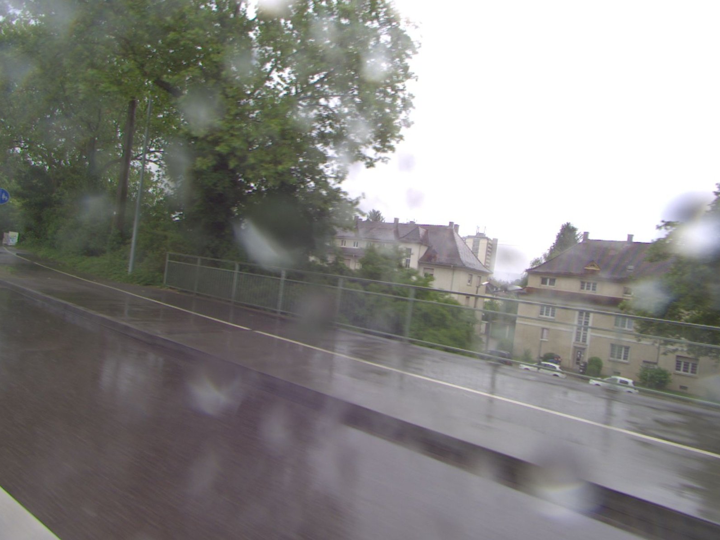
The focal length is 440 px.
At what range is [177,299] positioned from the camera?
13974mm

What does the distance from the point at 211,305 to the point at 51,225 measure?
71.6ft

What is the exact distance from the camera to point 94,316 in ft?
30.1

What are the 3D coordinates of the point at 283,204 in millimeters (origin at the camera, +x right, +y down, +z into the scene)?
(-2618, -2131, 15247)

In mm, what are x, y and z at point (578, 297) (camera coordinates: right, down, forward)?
(24093, 2887, 48644)

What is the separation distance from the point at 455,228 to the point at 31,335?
2374 inches

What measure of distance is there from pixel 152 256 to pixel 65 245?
13.8 m

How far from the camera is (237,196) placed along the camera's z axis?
1629cm

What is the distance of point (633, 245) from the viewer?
50361mm

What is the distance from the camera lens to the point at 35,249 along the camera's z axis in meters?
33.1

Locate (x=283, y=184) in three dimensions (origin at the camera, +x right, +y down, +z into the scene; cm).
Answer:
(-275, -293, 1602)

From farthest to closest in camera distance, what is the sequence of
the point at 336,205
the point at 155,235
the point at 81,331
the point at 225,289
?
the point at 155,235, the point at 336,205, the point at 225,289, the point at 81,331

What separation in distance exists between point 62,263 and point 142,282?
11.2 meters

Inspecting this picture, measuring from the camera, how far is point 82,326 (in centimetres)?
885

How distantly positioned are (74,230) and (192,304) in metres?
14.6

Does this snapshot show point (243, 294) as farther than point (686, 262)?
No

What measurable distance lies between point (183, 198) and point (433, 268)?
1791 inches

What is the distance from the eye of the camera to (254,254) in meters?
15.3

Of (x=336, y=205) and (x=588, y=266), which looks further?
(x=588, y=266)

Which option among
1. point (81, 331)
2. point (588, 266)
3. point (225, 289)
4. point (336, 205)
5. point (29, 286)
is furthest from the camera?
point (588, 266)

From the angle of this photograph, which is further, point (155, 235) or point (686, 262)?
point (686, 262)

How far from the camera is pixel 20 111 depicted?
20919 millimetres

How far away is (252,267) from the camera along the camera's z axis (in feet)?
49.6
